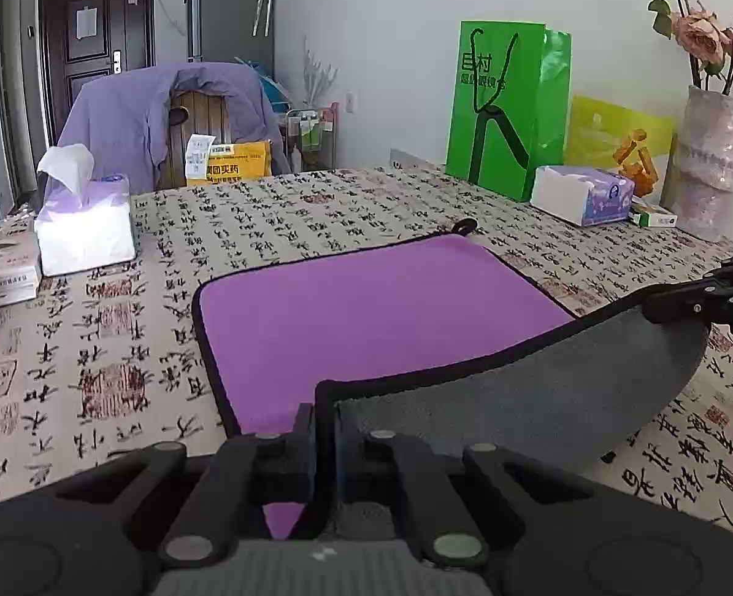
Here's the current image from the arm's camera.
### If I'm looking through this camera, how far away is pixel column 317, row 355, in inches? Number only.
12.0

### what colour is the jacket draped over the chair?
light purple

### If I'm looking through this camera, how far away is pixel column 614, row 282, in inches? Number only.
17.5

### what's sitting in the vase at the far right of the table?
pink flowers

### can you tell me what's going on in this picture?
a robot gripper is holding an edge of a two-sided cloth that's partly folded on a table covered in chinese calligraphy print, with bags, tissues and flowers around it.

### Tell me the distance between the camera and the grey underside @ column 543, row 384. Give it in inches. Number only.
8.2

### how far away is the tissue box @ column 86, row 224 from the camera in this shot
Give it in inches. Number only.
14.9

